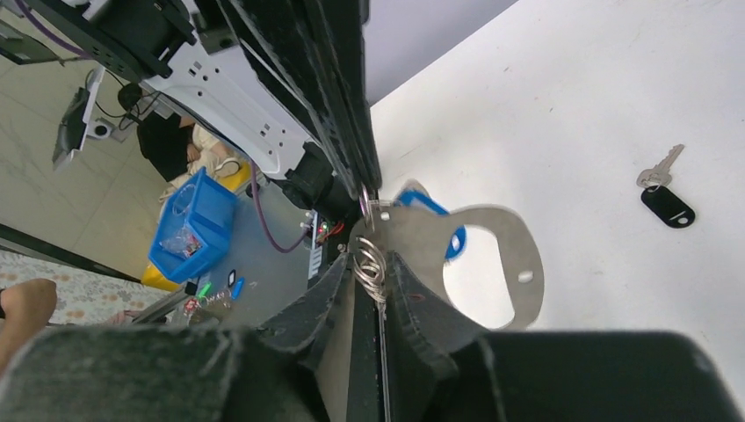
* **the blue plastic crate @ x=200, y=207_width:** 0.24 meters
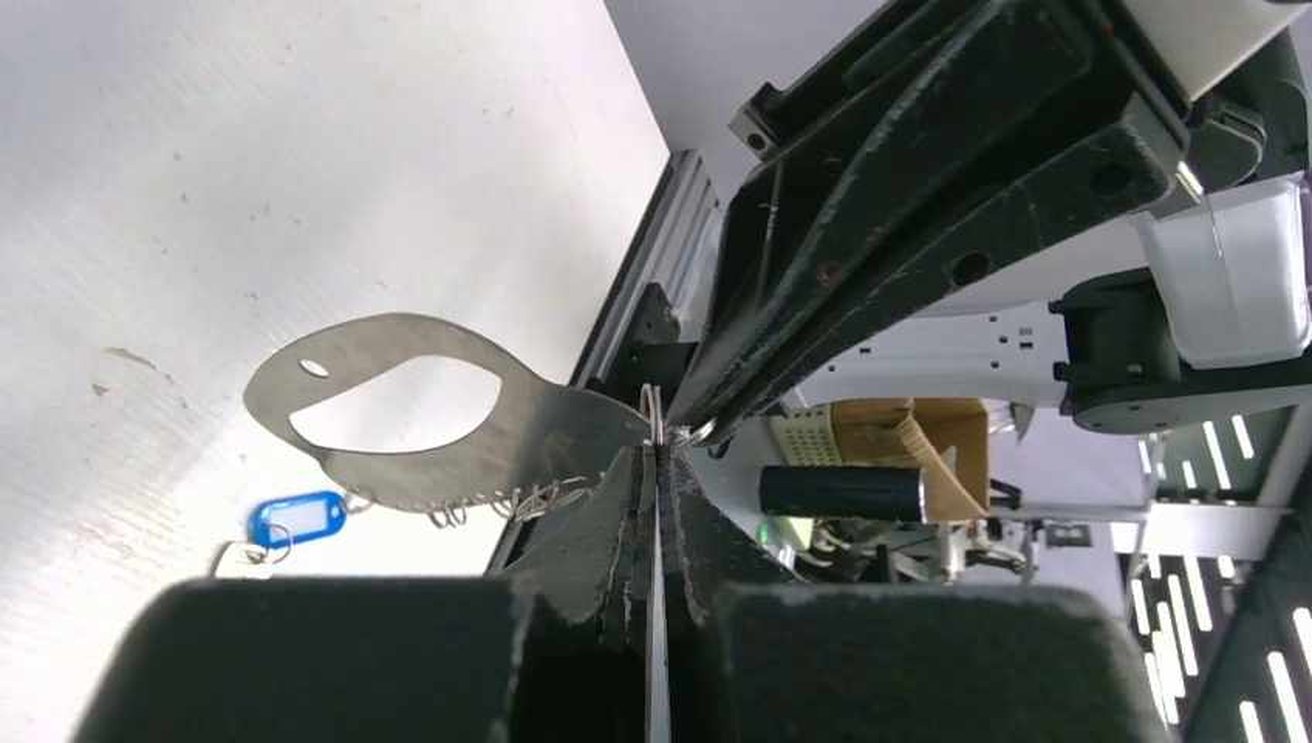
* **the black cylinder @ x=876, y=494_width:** 0.07 meters
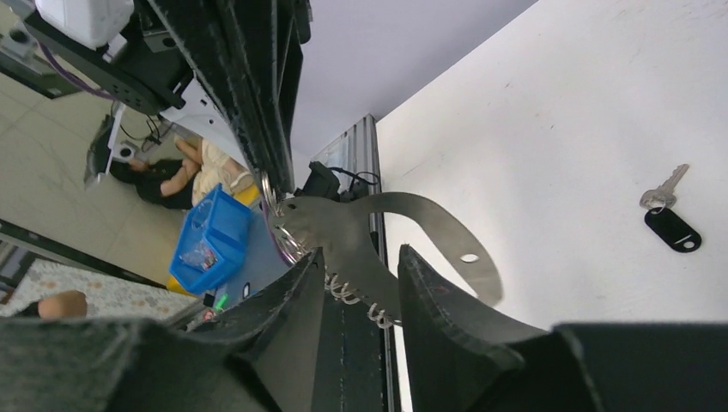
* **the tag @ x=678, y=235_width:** 0.02 meters
